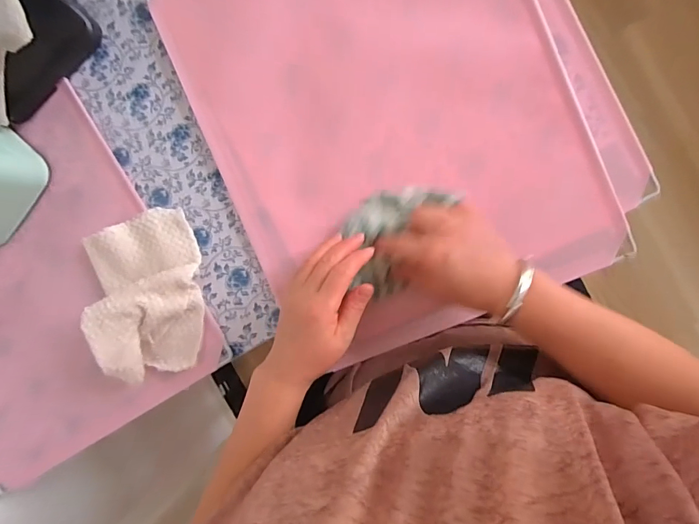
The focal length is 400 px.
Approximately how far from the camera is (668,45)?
0.897 metres

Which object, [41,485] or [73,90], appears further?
[41,485]

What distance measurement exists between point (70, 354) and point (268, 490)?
34.9 centimetres

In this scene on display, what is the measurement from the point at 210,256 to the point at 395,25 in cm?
30.3

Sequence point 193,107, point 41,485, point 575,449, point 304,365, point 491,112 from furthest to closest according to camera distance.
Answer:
point 41,485, point 193,107, point 491,112, point 304,365, point 575,449

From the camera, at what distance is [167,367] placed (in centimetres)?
43.7

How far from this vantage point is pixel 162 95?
43.1 cm

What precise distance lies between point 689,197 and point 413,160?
0.928 meters

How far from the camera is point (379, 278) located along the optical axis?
379 mm

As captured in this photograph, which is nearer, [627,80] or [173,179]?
[173,179]

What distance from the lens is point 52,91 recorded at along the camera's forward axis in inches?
17.44

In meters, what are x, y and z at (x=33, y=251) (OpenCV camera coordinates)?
(-0.347, -0.011, 0.459)

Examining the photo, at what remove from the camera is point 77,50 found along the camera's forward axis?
0.432 m

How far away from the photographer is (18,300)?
468 mm

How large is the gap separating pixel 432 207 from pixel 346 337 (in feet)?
0.481

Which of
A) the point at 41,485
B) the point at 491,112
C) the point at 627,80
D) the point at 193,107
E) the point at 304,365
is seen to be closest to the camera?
the point at 304,365

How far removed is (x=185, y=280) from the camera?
41.4 centimetres

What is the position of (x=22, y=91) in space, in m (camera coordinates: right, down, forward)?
(-0.334, -0.175, 0.428)

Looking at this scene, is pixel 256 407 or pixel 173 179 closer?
pixel 256 407

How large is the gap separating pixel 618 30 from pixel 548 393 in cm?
102.0

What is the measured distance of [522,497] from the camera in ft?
0.565

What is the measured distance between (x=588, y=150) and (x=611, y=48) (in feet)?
2.394

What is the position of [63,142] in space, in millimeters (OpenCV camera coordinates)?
(-309, -130, 449)
